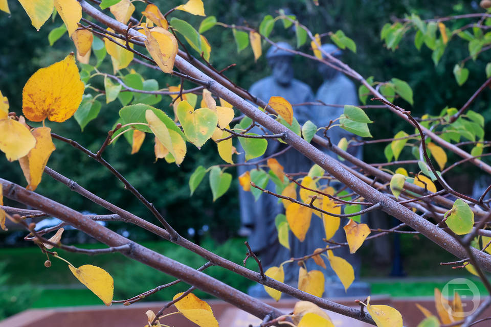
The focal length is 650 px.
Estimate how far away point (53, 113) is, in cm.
57.5
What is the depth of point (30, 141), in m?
0.539
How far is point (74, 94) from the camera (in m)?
0.575
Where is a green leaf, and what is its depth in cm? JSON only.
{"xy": [87, 111], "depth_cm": 90.0}
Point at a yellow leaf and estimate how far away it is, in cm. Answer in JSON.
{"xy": [53, 92], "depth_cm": 57.1}
